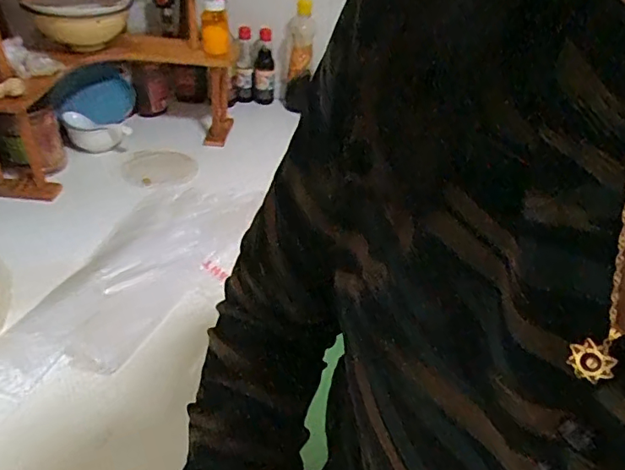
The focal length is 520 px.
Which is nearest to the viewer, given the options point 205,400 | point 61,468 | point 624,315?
point 624,315

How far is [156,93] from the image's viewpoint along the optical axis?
1.200 metres

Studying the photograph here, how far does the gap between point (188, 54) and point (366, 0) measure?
928 mm

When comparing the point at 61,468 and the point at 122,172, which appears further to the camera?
the point at 122,172

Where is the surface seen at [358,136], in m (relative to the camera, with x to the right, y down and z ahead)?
(0.024, -0.052, 0.275)

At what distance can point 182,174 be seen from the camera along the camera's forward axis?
109.5cm

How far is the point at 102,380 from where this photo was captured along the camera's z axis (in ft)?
1.997

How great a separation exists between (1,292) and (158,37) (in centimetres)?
78.9

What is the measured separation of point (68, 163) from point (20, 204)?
128 mm

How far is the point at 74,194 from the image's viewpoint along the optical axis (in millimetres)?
1003

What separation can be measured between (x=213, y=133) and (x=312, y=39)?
1.033ft

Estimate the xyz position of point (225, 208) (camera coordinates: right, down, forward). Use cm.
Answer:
(-14.1, -4.3, 84.1)

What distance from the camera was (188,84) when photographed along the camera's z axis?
1.210m

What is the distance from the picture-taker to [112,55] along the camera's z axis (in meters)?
1.072

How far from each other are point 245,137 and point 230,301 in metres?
0.865

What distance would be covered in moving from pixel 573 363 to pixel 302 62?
1116 millimetres

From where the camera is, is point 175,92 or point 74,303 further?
point 175,92

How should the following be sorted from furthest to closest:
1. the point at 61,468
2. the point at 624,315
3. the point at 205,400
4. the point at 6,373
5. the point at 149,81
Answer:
the point at 149,81 → the point at 6,373 → the point at 61,468 → the point at 205,400 → the point at 624,315

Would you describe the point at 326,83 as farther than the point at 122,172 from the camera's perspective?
No

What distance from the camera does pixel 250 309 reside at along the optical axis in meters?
0.371

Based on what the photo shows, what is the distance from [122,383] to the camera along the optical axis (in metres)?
0.605

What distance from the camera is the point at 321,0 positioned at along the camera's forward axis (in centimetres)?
115.9

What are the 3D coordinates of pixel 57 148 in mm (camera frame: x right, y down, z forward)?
(-507, -172, 1034)
